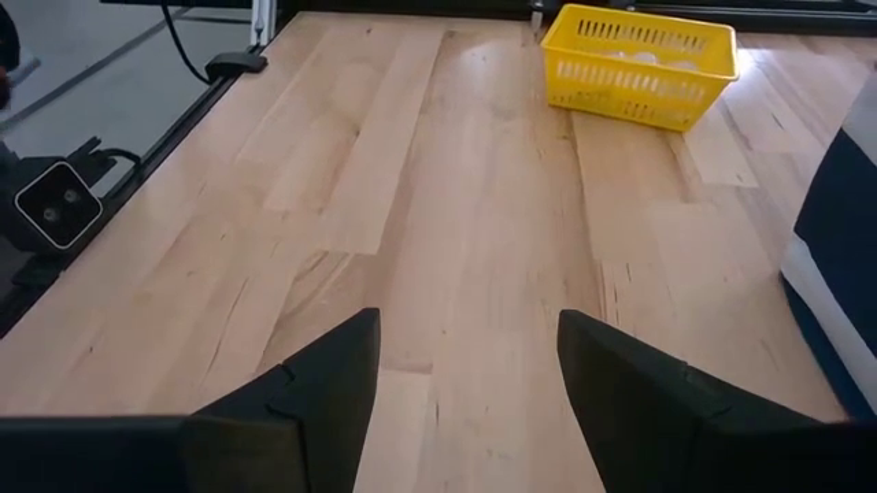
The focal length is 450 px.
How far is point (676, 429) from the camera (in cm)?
6.5
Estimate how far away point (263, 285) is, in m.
0.270
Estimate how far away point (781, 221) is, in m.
0.310
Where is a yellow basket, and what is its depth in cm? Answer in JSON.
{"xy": [604, 43], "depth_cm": 44.3}
